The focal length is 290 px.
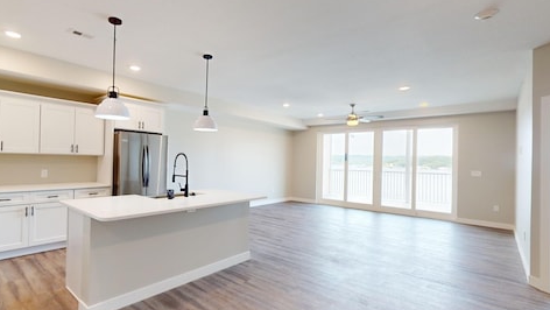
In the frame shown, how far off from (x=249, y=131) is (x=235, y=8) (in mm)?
5550

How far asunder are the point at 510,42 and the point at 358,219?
4.36 meters

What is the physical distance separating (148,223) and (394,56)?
3400mm

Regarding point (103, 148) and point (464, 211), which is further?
point (464, 211)

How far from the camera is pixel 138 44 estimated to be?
3.11m

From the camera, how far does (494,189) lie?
6766 mm

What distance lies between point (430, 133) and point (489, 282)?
4668 millimetres

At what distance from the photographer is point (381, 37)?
3.15 meters

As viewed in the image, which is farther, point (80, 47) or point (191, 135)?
point (191, 135)

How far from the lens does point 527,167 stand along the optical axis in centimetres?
404

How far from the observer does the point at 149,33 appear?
9.31ft

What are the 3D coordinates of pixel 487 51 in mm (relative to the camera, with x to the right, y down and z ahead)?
(2383, -1178, 3668)

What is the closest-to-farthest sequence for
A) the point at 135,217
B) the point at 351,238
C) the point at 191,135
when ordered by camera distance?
1. the point at 135,217
2. the point at 351,238
3. the point at 191,135

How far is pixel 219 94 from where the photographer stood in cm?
564

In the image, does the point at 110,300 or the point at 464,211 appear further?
the point at 464,211

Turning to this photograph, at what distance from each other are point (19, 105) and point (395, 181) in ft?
26.4

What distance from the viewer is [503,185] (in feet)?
21.9

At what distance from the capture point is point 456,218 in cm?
710

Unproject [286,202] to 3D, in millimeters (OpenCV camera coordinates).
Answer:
(269, 1487, 9133)

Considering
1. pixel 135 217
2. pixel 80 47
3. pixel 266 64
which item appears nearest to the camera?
pixel 135 217

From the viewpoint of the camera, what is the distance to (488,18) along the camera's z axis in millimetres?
2802

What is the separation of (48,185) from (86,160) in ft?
2.68

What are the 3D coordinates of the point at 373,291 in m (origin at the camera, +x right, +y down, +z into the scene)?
(0.98, 1.41, 3.11)
